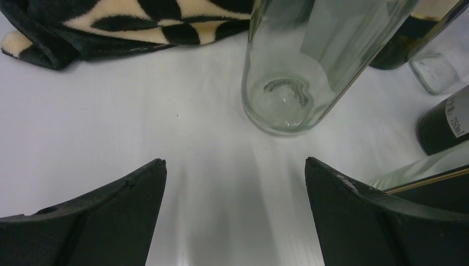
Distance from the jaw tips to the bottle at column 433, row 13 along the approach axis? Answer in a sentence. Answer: Only counting the approach direction, the bottle at column 433, row 13 is forward of the fingertip plane by 11.9 centimeters.
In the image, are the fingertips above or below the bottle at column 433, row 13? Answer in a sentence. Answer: The fingertips appear below the bottle at column 433, row 13 in the image.
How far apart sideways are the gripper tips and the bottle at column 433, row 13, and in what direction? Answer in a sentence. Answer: The horizontal offset in the image from the tool tip to the bottle at column 433, row 13 is 16.4 centimeters to the right.
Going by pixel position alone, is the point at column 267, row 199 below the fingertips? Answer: Yes.
